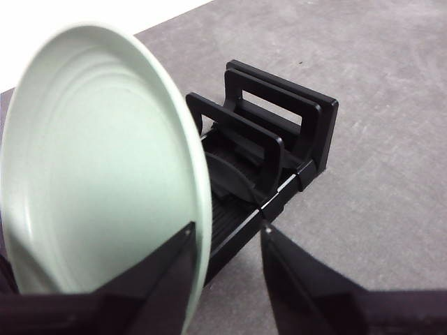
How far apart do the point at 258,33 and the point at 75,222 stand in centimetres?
44.0

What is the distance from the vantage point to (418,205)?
0.896 ft

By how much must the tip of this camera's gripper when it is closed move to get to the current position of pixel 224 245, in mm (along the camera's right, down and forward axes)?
(-3, 32, 109)

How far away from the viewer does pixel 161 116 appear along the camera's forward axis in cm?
16.5

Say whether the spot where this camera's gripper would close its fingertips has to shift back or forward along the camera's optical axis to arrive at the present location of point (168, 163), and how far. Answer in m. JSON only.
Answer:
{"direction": "forward", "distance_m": 0.029}

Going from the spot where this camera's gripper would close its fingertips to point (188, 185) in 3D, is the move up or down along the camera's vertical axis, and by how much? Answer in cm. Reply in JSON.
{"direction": "up", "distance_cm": 1.8}

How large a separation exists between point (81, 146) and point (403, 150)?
293 millimetres

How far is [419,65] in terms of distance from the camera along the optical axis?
1.386ft

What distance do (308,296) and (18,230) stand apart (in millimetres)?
213

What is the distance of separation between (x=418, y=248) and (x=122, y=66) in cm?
24.7

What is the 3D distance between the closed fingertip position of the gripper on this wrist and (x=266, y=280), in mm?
25

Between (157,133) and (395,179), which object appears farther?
(395,179)

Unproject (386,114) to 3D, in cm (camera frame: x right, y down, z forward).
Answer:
(17.8, -6.0, 36.0)

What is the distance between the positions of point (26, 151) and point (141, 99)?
4.17 inches

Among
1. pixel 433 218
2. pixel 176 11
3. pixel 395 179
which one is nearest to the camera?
pixel 433 218

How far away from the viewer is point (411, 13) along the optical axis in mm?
533

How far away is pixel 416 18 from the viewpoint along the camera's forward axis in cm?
51.7

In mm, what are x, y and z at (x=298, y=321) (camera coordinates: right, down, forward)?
(19, 42, 88)

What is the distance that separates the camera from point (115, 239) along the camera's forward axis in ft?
0.604

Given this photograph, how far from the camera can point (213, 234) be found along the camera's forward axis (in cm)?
25.3

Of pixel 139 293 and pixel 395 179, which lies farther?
pixel 395 179

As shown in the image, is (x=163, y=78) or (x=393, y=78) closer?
(x=163, y=78)

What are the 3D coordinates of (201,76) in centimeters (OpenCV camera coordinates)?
(-4.0, -13.1, 45.4)

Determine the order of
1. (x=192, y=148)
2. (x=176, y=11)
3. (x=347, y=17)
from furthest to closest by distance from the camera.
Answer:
1. (x=176, y=11)
2. (x=347, y=17)
3. (x=192, y=148)

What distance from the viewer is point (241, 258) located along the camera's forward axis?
0.836 ft

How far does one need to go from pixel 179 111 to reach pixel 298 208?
18.3 cm

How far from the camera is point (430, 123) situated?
0.343 m
